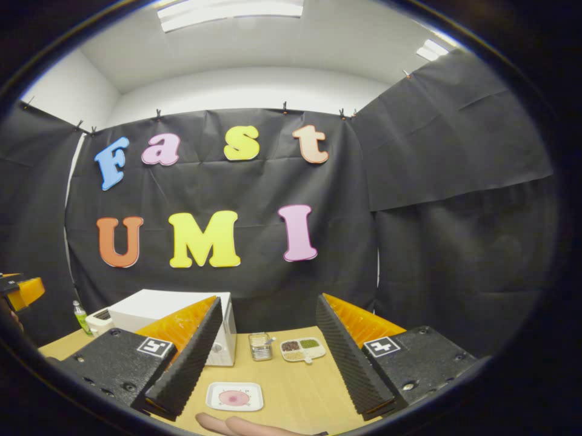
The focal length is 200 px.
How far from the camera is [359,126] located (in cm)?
109.8

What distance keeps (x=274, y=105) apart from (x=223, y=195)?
0.846 metres

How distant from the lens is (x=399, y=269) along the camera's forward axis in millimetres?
853

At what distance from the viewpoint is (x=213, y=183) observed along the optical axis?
0.917 metres

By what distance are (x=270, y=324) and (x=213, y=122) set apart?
4.384 feet

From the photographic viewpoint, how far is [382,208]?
97.3 cm

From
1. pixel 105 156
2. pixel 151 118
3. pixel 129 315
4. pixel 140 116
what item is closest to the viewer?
pixel 129 315

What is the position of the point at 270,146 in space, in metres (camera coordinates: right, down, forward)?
(-0.104, -0.457, 1.025)

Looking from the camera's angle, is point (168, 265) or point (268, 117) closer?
point (168, 265)

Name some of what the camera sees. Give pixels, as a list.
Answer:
- plated food (233, 397)

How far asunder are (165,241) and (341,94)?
70.76 inches

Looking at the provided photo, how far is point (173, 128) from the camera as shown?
89.6 centimetres

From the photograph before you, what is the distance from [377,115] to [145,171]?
138.6 cm

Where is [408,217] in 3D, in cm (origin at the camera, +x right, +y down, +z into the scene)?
(57.2, -0.9, 81.9)

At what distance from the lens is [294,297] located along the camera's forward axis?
913mm

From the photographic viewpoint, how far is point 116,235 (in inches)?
28.65

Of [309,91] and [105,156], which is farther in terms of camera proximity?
[309,91]

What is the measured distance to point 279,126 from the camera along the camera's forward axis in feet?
3.499
